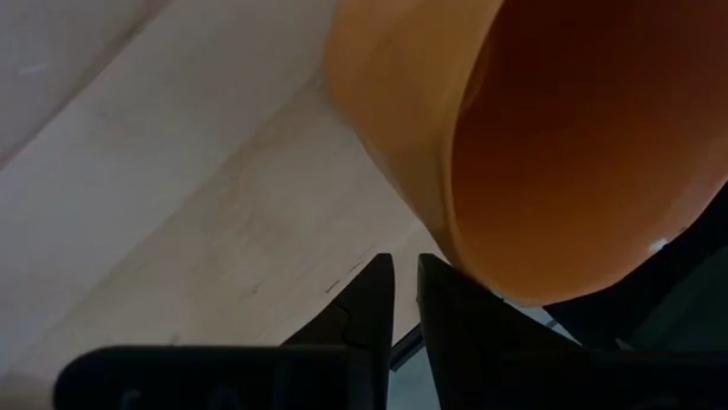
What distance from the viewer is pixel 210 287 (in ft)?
0.58

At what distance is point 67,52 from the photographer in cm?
12.0

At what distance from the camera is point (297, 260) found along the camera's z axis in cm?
18.9

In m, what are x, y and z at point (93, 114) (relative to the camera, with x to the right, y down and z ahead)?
(-0.090, -0.030, 0.128)

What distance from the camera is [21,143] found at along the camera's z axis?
126 mm

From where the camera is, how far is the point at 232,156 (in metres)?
0.15

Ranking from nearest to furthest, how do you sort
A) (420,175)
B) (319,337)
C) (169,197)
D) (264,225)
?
(319,337)
(420,175)
(169,197)
(264,225)

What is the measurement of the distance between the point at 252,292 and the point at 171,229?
51mm

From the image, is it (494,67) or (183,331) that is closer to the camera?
(494,67)

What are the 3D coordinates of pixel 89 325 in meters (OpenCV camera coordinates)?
(-0.119, 0.052, 0.166)

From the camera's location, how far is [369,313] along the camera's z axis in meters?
0.07

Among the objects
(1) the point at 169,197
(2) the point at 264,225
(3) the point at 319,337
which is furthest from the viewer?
(2) the point at 264,225

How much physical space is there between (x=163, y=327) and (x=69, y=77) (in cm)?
11.4

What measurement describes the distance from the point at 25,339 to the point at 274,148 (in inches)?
5.07

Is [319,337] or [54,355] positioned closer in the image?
[319,337]

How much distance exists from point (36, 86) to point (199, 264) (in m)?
0.09

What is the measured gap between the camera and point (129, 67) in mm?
126

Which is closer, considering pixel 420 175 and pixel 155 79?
pixel 420 175

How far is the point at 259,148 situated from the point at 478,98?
0.304 feet

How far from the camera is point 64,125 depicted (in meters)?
0.13

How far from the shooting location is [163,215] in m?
0.15

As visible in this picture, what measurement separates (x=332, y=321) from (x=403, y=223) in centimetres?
14.0

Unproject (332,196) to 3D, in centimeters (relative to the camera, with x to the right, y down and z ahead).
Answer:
(-1.4, -0.4, 17.8)
